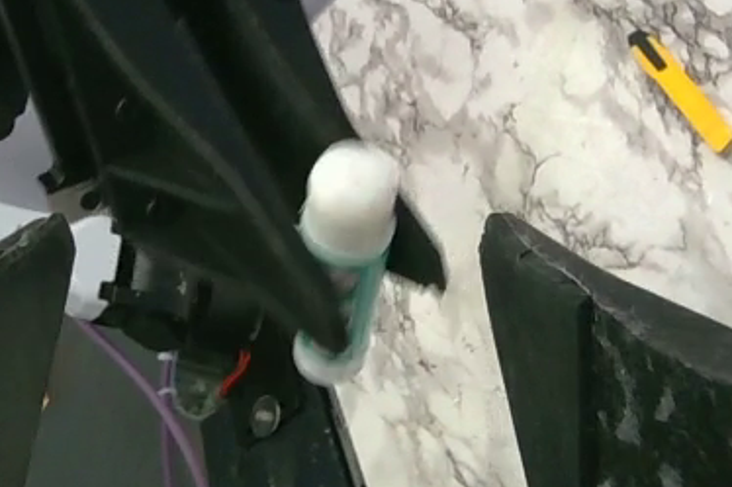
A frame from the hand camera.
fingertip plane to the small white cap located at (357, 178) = 0.8 cm
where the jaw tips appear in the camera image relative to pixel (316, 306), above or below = Above
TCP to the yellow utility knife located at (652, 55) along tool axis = 25.3 cm
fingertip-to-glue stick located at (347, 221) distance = 1.5 cm
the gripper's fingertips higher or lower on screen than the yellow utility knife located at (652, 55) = Lower
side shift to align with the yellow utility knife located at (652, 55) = Right 22.0 cm
